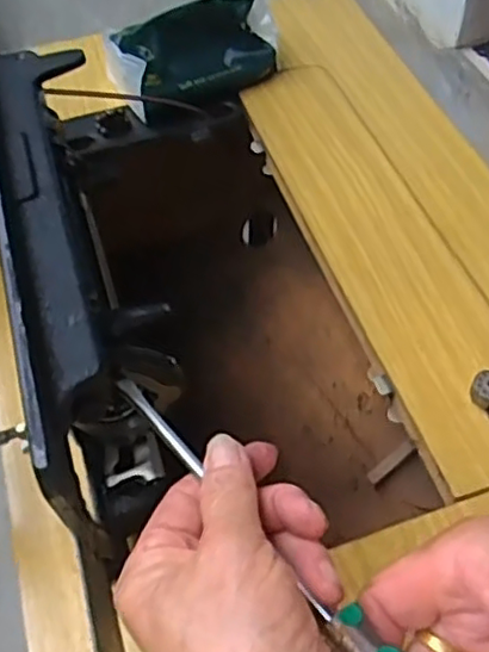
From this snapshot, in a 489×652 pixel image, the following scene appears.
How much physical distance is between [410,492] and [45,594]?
12.71 inches

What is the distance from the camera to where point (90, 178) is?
2.586 ft

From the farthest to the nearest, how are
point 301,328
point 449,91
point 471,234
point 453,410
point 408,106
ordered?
point 449,91, point 301,328, point 408,106, point 471,234, point 453,410

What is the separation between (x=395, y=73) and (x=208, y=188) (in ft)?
0.79

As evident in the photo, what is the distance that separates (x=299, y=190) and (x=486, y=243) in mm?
154

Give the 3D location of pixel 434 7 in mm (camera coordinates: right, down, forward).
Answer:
(486, -812, 1784)

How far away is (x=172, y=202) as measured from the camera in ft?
2.63

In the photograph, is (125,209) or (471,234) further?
(125,209)

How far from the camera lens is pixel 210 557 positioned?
0.869 ft

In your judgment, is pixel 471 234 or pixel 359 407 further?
pixel 359 407

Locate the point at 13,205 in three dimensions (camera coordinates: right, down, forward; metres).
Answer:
(-0.118, -0.062, 0.366)

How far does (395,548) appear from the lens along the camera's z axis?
0.44 m

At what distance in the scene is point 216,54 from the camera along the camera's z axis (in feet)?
2.14

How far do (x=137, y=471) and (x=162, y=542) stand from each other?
13.2 cm

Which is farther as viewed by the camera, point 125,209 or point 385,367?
point 125,209

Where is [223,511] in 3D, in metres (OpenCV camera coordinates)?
(-0.008, 0.067, 0.280)

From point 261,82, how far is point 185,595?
52.5 centimetres

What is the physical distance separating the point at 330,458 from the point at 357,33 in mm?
416

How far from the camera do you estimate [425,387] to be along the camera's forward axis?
503 millimetres

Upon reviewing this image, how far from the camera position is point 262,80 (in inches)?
26.46

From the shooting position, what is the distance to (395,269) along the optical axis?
1.829 ft

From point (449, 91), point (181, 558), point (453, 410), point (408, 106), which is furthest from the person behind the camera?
point (449, 91)

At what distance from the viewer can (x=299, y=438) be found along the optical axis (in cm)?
67.6
